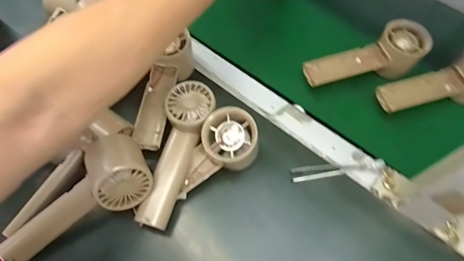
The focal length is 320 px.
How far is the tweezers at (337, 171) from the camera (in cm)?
36.0
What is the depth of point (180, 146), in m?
0.32
